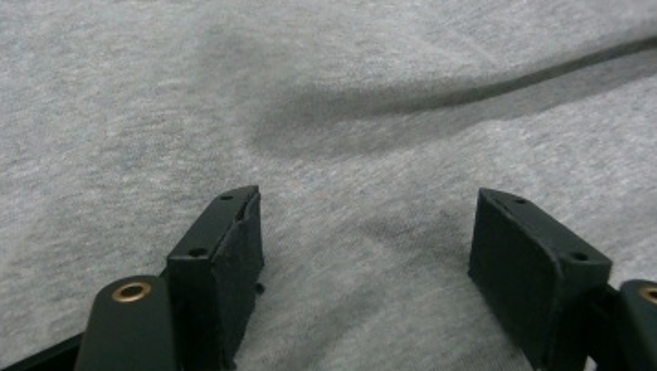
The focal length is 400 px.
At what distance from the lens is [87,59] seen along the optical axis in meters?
0.135

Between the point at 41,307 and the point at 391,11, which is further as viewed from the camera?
the point at 391,11

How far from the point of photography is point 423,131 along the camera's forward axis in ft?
0.369

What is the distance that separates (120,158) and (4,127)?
0.133 ft

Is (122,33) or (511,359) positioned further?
(122,33)

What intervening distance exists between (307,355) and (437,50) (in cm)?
10.2

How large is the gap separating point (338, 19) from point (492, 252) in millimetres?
102

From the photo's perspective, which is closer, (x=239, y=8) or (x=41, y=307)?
(x=41, y=307)

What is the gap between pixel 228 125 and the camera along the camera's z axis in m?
0.105

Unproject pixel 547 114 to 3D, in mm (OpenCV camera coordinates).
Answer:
(67, -22, 122)

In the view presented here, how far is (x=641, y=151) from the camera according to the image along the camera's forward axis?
0.367 feet

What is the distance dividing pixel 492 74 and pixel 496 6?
49 mm

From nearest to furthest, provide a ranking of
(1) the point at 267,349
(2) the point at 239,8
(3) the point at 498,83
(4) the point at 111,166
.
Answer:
(1) the point at 267,349
(4) the point at 111,166
(3) the point at 498,83
(2) the point at 239,8

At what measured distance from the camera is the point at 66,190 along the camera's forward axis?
0.095 meters

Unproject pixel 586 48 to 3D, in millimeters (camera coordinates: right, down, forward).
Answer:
(90, -47, 138)

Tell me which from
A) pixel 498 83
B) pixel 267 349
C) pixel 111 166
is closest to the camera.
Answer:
pixel 267 349

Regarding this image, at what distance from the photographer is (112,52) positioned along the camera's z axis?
0.429 feet

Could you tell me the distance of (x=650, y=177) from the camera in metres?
0.105

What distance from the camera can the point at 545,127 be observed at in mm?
118

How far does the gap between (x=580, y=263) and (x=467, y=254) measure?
1.26 inches

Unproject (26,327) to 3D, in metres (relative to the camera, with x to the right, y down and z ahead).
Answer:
(-0.063, 0.030, 0.082)

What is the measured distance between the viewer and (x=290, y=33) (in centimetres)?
13.8
